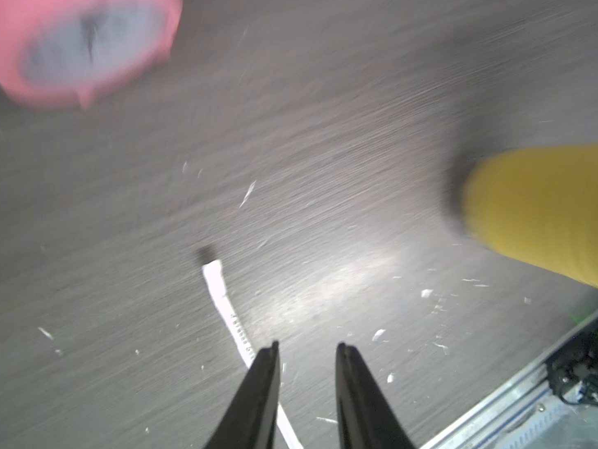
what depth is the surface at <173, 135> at 8.8 in
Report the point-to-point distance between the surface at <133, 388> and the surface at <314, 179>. 9.4 in
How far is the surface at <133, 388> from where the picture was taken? 9.9 in
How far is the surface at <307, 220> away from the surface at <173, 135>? 5.4 in
